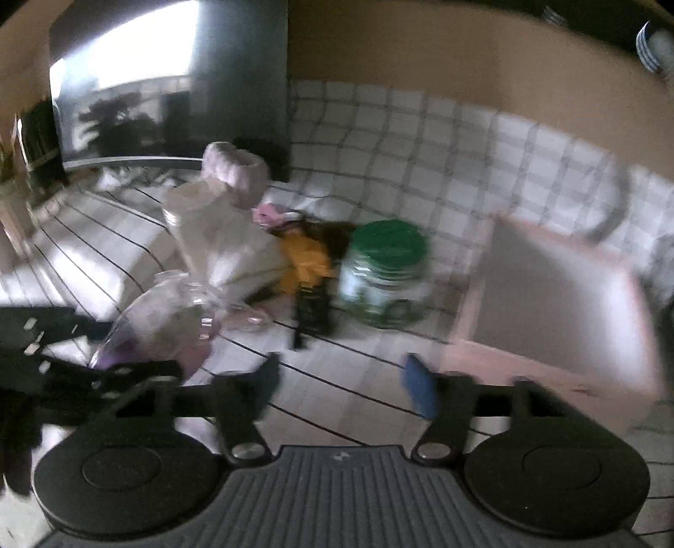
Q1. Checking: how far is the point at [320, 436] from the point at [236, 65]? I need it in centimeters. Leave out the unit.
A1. 36.9

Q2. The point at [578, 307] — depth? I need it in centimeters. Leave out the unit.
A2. 29.7

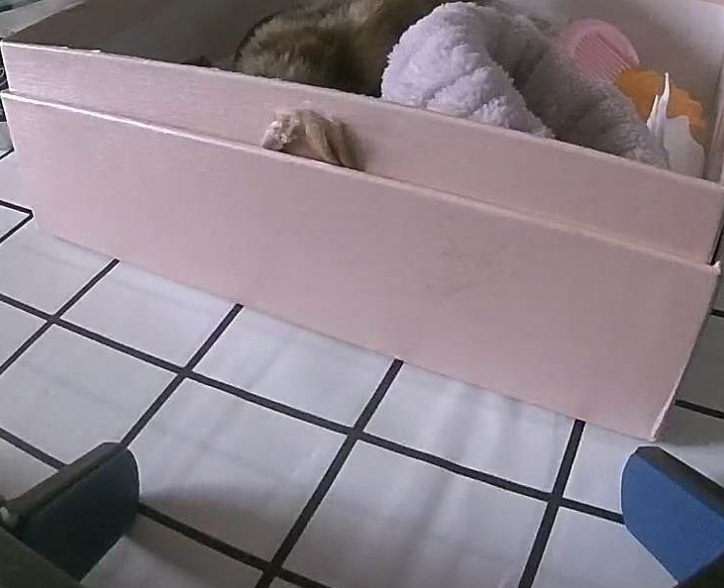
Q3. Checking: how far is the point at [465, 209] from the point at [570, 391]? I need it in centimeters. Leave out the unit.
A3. 5.0

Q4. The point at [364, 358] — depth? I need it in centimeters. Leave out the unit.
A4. 18.7

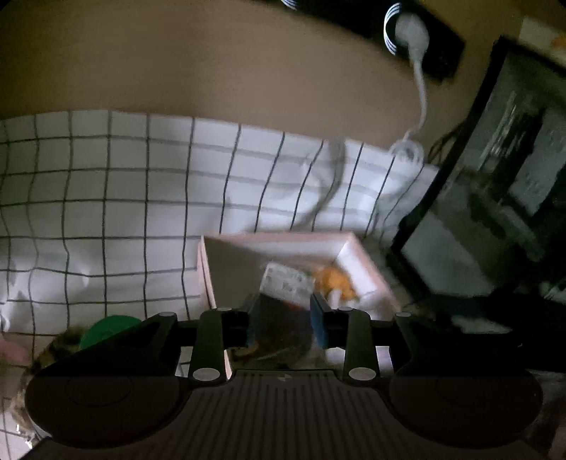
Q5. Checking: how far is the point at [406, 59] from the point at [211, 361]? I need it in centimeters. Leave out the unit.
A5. 36.9

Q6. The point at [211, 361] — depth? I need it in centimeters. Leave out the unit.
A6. 6.6

